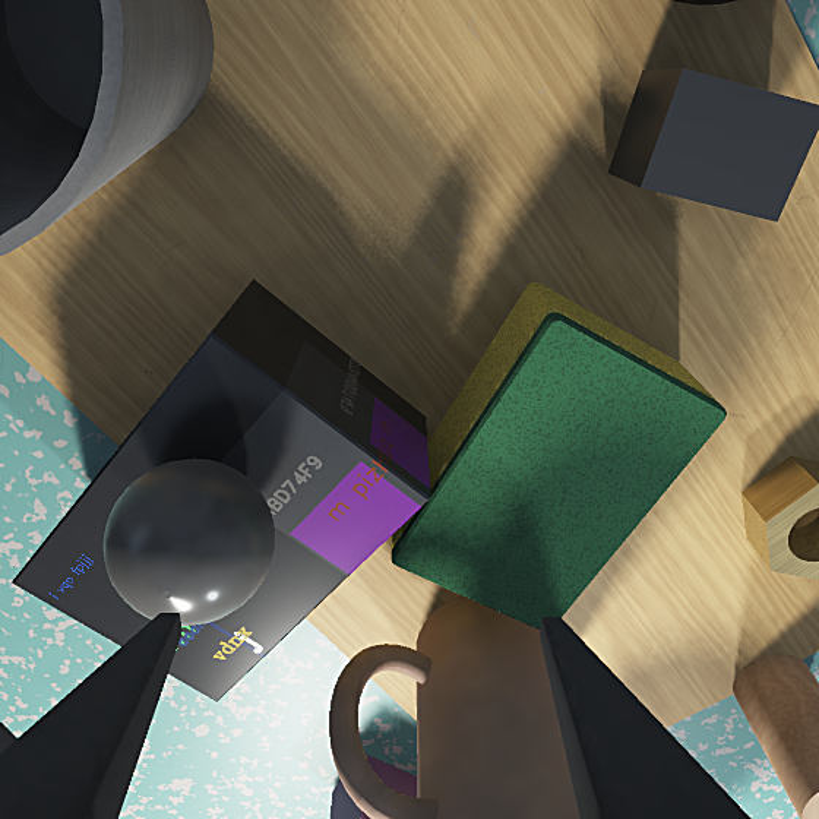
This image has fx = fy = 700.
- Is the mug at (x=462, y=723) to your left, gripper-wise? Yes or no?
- No
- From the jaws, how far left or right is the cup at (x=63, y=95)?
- Laterally, the cup at (x=63, y=95) lies away from the gripper tips by 9.1 cm to the left.
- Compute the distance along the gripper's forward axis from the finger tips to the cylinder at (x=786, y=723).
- Counting only the direction the gripper points, the cylinder at (x=786, y=723) is ahead of the jaw tips by 8.8 cm.
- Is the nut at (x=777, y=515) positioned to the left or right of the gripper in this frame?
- To reach the nut at (x=777, y=515), the hand has to go right.
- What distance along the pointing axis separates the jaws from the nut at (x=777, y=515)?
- To be level with the nut at (x=777, y=515), the gripper must still advance 10.2 cm.
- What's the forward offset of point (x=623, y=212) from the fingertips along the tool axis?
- The approach depth from the fingertips to point (x=623, y=212) is about 12.4 cm.
